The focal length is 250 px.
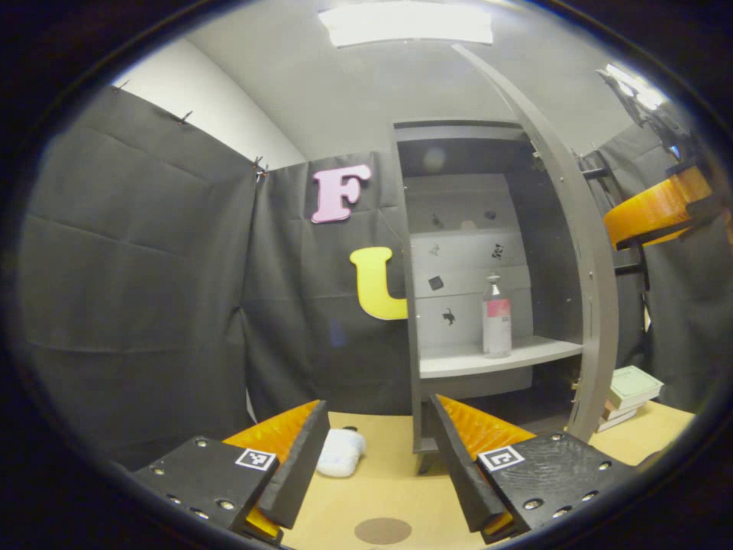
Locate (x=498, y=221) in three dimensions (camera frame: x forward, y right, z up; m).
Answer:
(0.731, 0.448, 0.208)

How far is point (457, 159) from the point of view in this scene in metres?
0.651

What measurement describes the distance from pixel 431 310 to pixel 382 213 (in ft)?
1.829

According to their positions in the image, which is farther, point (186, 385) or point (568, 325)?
point (186, 385)

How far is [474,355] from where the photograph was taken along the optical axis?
1.695 feet

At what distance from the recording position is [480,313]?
2.261 feet

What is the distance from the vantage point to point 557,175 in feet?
1.265

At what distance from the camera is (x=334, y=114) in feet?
6.418

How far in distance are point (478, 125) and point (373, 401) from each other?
1127 millimetres

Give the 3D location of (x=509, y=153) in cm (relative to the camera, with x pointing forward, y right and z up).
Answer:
(56.4, 43.0, 42.3)

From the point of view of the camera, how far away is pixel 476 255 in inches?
28.63

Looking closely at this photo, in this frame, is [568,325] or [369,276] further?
[369,276]

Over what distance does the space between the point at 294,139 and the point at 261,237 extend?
6.554ft

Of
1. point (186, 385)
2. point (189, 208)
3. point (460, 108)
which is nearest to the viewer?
point (186, 385)

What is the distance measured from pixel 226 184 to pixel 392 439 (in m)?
1.444

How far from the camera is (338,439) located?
0.473 metres

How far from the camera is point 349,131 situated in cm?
222.2

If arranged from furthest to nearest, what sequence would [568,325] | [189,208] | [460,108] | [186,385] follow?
[460,108], [189,208], [186,385], [568,325]

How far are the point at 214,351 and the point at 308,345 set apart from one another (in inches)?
15.71

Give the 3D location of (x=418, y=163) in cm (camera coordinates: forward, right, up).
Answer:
(69.5, 16.1, 40.8)

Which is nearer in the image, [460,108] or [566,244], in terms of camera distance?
[566,244]

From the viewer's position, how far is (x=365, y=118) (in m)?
2.034

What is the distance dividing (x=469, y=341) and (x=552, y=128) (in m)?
0.739
